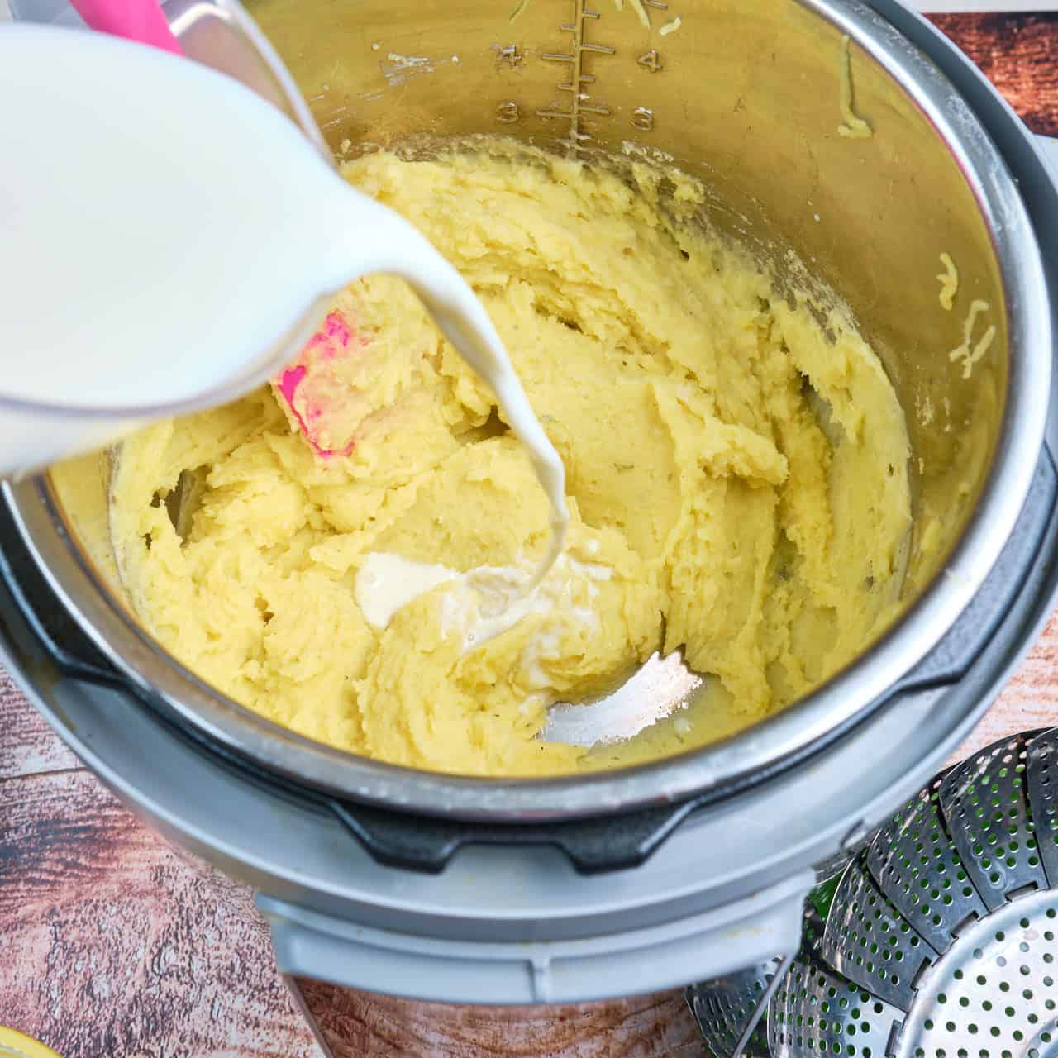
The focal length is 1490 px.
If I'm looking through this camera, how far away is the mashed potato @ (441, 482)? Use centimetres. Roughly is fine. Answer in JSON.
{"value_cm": 41}

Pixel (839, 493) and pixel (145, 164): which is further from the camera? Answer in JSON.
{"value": "pixel (839, 493)"}

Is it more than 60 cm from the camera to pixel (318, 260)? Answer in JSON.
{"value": false}

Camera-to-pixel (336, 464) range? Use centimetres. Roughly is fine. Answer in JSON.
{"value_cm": 40}

